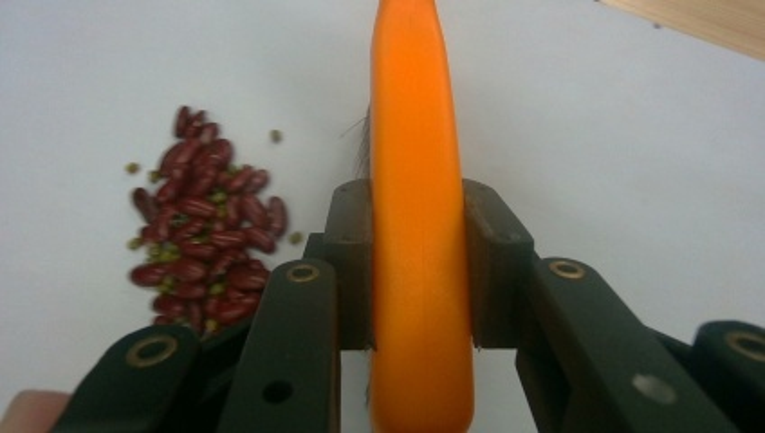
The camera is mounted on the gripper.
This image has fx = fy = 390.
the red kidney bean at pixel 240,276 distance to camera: 5.9 inches
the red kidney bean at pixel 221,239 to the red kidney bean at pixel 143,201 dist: 1.5 inches
